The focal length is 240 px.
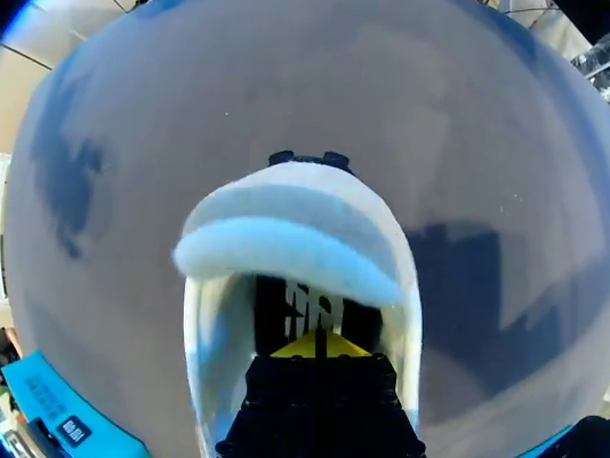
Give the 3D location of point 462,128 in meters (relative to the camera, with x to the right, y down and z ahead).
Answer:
(0.117, -0.079, 0.144)

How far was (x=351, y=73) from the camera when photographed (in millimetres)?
152

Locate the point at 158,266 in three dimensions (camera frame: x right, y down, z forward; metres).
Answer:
(-0.118, 0.029, 0.166)

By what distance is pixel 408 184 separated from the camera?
0.15 meters

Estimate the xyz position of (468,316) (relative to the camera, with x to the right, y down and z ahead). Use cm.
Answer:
(12.2, 6.6, 14.2)

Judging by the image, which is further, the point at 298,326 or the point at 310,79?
the point at 310,79

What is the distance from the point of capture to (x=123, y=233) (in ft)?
0.56

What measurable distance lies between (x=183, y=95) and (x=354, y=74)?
0.14 m

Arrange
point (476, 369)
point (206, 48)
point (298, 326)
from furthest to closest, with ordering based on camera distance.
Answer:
point (206, 48), point (476, 369), point (298, 326)

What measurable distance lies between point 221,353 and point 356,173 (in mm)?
129

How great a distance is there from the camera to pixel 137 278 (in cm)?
16.8

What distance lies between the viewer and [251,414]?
0.06m

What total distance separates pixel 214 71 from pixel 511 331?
0.34 meters

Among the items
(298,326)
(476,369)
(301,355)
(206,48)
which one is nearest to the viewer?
(301,355)

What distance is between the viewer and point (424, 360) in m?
0.14

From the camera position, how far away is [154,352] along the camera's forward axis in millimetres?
167

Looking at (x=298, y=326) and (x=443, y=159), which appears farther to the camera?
(x=443, y=159)

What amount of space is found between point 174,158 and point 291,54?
124mm

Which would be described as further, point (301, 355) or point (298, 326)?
point (298, 326)

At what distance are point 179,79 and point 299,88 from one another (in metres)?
0.12

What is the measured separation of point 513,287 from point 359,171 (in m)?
0.16

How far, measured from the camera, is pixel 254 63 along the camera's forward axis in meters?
0.16

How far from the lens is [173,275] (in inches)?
6.46
